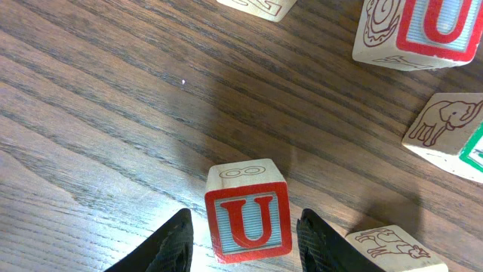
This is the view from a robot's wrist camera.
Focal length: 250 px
end effector lateral offset to the elephant cube at (x=445, y=129)	0.09m right
the elephant cube at (x=445, y=129) distance to camera	0.10m
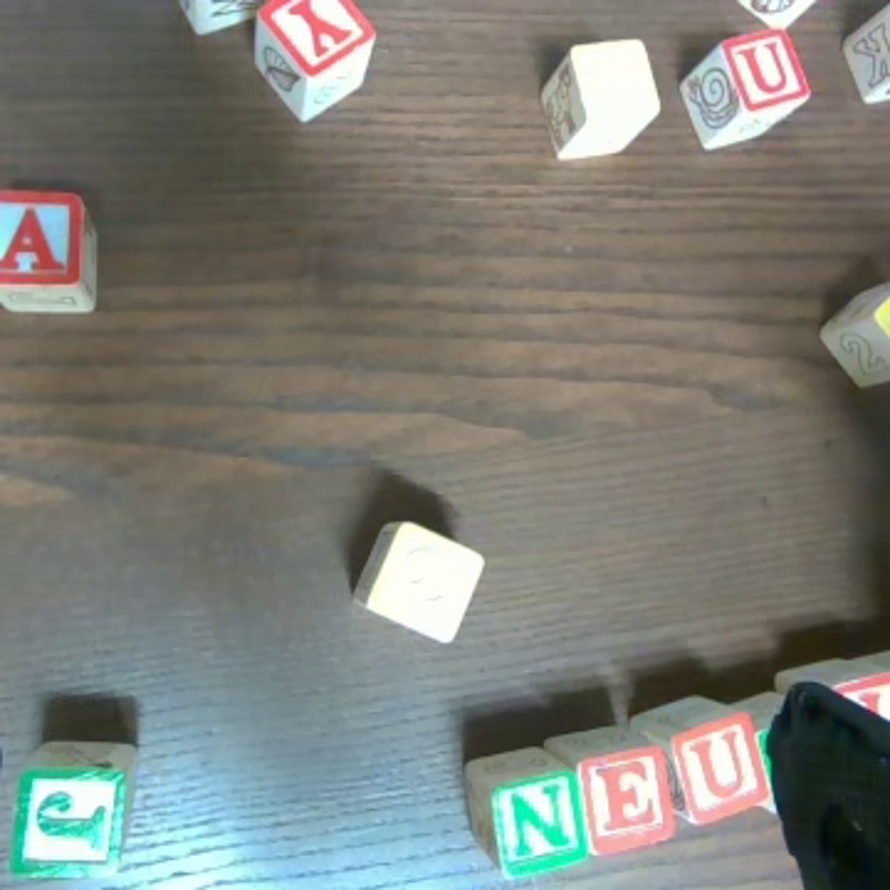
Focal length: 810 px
end effector lateral offset to the block at (x=38, y=253)	0.10m left
the block at (x=38, y=253) distance to camera	0.25m
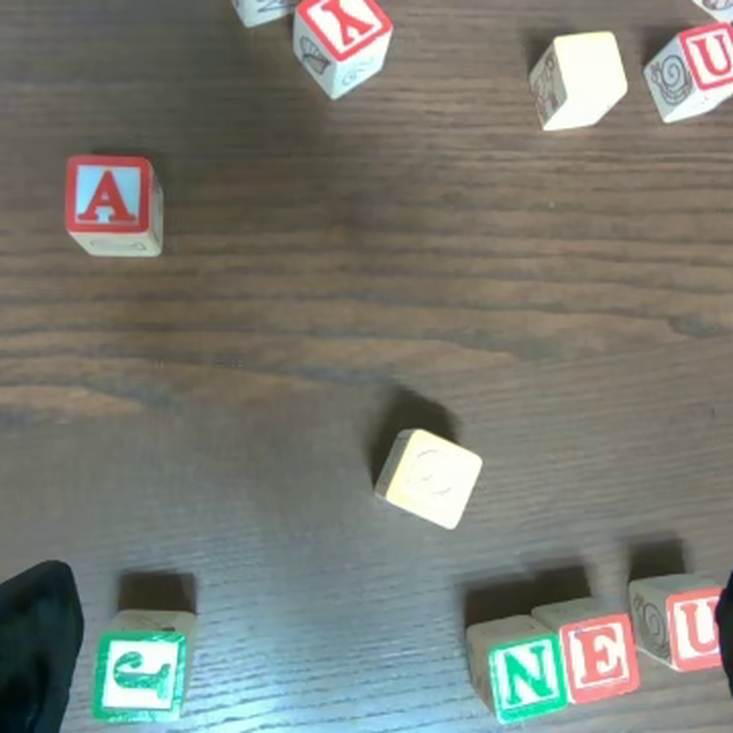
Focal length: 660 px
end effector lateral offset to the cube at (x=113, y=198)	0.10m left
the cube at (x=113, y=198) distance to camera	0.25m
